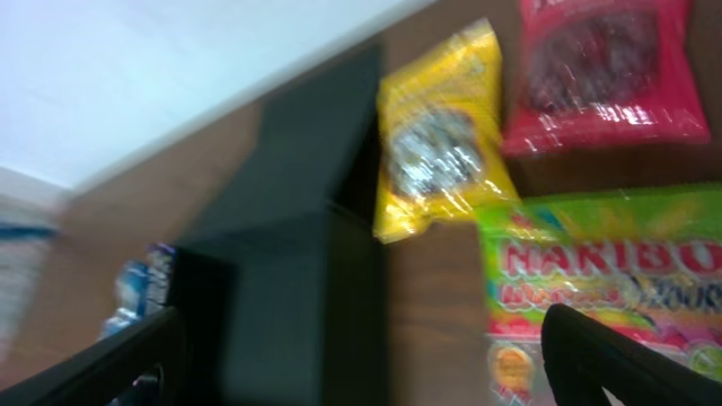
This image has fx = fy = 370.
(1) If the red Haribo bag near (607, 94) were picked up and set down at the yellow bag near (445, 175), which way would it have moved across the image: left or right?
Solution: left
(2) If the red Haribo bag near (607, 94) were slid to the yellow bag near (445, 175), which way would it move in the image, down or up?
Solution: down
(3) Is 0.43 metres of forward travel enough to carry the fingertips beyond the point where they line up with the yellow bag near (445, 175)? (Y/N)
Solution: Y
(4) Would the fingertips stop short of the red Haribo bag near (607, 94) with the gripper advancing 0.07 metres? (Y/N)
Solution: Y
